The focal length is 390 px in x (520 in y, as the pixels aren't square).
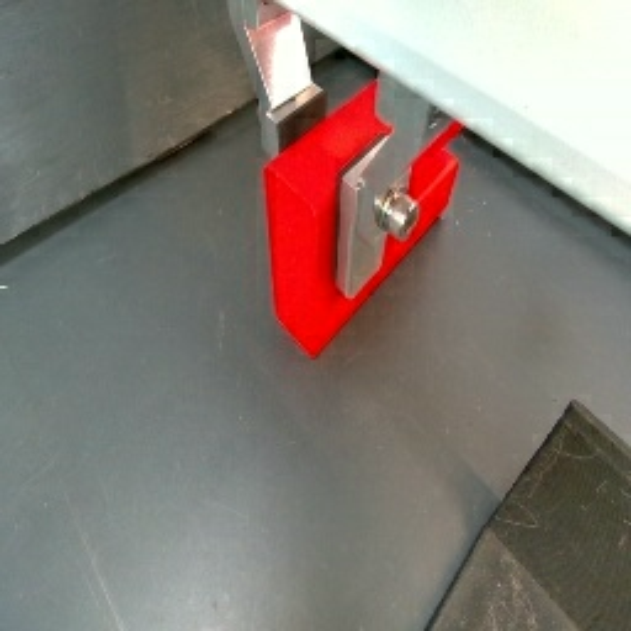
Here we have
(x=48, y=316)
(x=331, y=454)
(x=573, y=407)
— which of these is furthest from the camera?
(x=48, y=316)

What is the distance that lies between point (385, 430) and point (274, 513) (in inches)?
1.89

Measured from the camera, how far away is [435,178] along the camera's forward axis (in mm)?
173

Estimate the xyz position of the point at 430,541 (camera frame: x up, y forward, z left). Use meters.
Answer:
(-0.058, 0.130, -0.041)

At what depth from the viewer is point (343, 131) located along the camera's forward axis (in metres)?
0.13

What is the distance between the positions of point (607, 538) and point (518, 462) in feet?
0.12

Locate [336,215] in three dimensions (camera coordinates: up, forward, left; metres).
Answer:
(0.024, 0.125, -0.009)

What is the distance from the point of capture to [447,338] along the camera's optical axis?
168 millimetres

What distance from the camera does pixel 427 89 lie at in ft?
0.24

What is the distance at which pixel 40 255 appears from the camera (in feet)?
0.61

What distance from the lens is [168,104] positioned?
21.3 cm

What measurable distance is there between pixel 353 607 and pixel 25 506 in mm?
115

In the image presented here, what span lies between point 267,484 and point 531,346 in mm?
121

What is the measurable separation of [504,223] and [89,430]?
209 millimetres

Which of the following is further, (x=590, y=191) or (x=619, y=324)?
(x=619, y=324)

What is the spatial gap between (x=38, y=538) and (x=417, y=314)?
0.520 feet

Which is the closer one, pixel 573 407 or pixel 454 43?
pixel 454 43

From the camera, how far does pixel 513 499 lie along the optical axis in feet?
0.40

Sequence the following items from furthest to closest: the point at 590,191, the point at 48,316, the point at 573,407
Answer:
the point at 48,316, the point at 573,407, the point at 590,191

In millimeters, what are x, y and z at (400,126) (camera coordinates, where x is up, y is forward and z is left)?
(37, 100, -24)

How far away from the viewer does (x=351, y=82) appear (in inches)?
10.45

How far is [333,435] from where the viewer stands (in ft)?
0.48

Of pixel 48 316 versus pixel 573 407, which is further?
pixel 48 316
